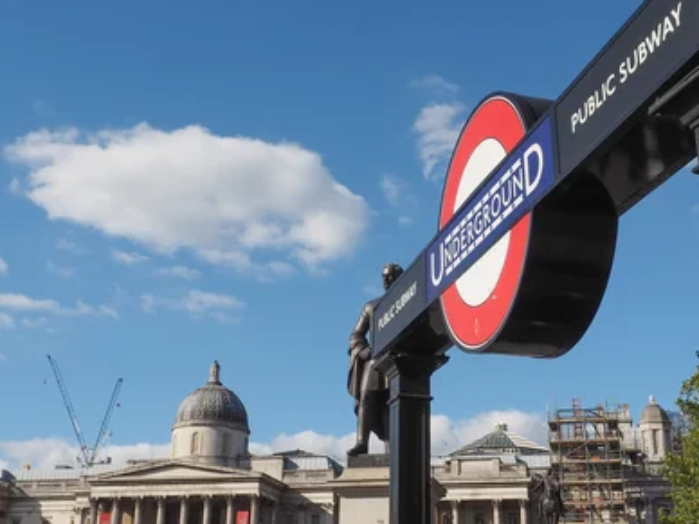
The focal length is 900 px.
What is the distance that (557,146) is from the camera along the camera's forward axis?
444 centimetres

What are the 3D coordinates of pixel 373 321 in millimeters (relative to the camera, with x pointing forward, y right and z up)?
(8050, 220, -532)

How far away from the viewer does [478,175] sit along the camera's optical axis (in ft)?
19.1

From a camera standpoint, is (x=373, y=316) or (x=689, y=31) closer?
(x=689, y=31)

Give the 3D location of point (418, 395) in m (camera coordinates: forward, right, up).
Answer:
(7.37, 0.57, -1.09)

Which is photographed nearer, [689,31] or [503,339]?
[689,31]

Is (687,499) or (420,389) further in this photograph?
(687,499)

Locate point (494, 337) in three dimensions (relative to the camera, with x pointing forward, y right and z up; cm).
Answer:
(517, 84, -44)

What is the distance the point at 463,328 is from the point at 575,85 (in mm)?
1946

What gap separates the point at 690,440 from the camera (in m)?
43.4

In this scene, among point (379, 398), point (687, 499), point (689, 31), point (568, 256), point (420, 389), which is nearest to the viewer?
point (689, 31)

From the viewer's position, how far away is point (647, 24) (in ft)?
12.2

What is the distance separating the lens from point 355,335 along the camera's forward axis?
12136mm

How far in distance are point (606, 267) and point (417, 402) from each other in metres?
2.83

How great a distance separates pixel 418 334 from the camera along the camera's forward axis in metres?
7.12

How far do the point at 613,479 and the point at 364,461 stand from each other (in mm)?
67580

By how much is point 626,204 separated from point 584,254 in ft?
1.13

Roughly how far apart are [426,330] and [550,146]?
2.78 m

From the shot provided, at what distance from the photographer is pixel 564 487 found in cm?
7919

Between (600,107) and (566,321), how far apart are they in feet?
4.78

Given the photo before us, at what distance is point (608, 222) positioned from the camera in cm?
474

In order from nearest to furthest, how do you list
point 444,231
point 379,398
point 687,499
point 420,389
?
point 444,231 → point 420,389 → point 379,398 → point 687,499

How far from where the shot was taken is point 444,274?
20.1 feet
